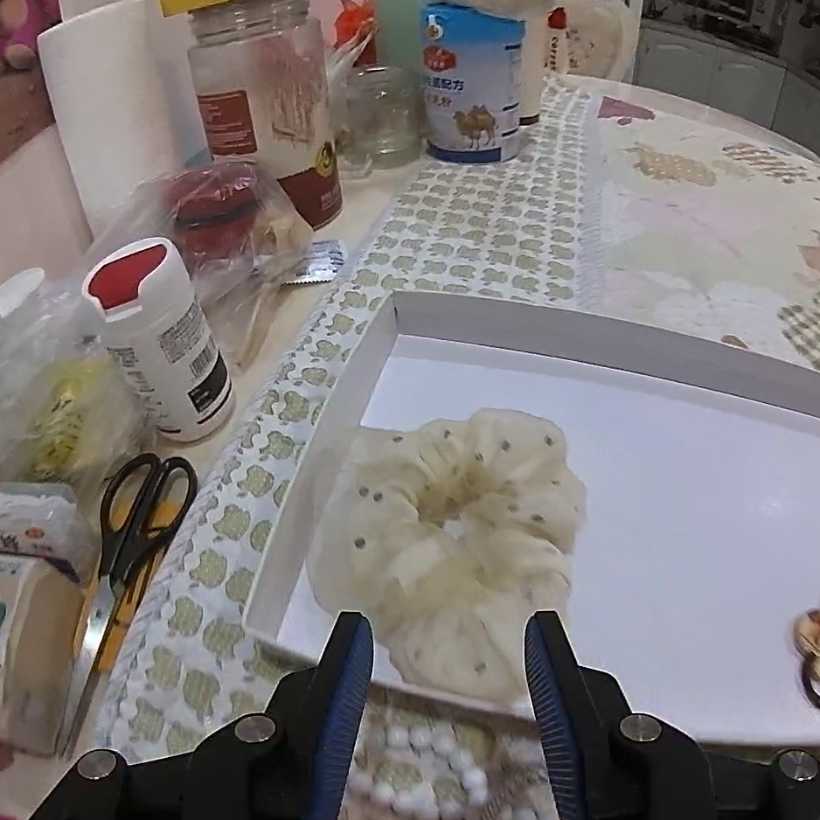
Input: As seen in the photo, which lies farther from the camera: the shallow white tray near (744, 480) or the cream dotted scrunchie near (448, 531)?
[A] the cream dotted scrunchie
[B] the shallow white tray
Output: [B]
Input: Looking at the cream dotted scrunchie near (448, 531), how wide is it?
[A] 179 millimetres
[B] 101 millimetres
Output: [B]
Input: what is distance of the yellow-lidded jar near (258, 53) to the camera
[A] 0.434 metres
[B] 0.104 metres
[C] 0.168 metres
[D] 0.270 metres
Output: [D]
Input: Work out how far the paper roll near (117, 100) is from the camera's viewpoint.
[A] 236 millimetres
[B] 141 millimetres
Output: [A]
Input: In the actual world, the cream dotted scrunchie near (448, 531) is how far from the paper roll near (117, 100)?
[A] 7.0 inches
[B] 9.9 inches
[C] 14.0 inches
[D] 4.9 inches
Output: [C]
